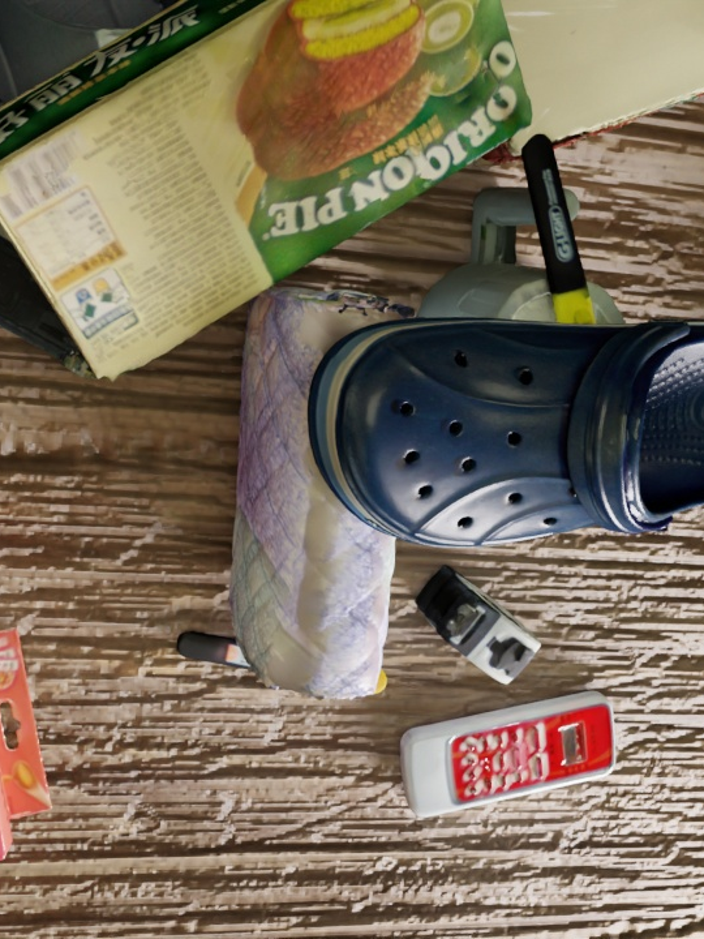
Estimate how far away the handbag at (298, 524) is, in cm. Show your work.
Opposite edges: (330, 290), (304, 694)
Real size parallel to the image plane ≈ 20.5 cm
Size in the image = sqrt((330 - 304)^2 + (694 - 290)^2) = 405 px
Focal length ≈ 1200 px
Distance = focal length * real size / size in the image = 1200 * 20.5 / 405 = 60.7 cm
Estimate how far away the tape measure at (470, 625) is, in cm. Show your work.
Opposite edges: (425, 582), (526, 667)
Real size parallel to the image plane ≈ 7.5 cm
Size in the image = sqrt((526 - 425)^2 + (667 - 582)^2) = 132 px
Distance = focal length * real size / size in the image = 1200 * 7.5 / 132 = 68.2 cm
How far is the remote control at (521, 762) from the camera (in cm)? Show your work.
Opposite edges: (402, 776), (613, 730)
Real size parallel to the image plane ≈ 13.2 cm
Size in the image = sqrt((613 - 402)^2 + (776 - 730)^2) = 216 px
Distance = focal length * real size / size in the image = 1200 * 13.2 / 216 = 73.3 cm
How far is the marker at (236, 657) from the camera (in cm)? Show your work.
Opposite edges: (175, 642), (388, 680)
Real size parallel to the image plane ≈ 12.4 cm
Size in the image = sqrt((388 - 175)^2 + (680 - 642)^2) = 216 px
Distance = focal length * real size / size in the image = 1200 * 12.4 / 216 = 68.9 cm
